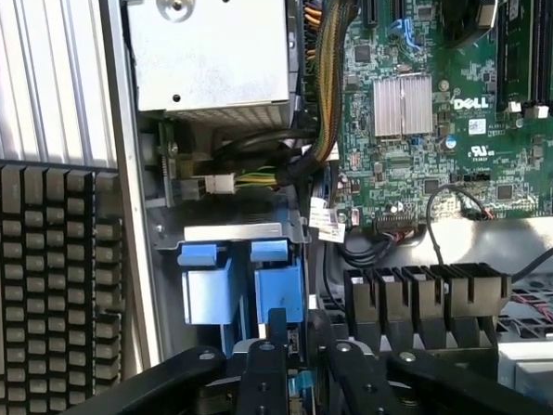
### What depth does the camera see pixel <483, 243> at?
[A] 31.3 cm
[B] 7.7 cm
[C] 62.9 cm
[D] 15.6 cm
A

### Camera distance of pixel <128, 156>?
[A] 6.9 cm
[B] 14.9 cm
B

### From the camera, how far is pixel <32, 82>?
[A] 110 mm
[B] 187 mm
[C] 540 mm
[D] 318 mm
D

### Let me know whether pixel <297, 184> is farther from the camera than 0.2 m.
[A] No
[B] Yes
B

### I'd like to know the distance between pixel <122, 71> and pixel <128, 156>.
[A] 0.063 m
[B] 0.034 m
B

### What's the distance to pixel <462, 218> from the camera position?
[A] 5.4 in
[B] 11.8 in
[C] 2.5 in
B

